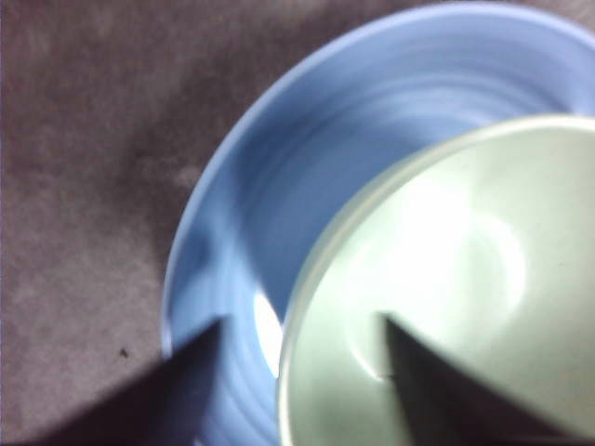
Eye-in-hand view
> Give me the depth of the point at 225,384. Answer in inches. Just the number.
5.9
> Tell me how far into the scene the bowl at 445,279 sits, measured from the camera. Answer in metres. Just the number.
0.163
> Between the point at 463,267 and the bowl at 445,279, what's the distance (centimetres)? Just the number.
0.8
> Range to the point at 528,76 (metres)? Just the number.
0.148
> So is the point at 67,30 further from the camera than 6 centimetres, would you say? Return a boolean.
true
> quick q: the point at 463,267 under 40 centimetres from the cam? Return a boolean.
true
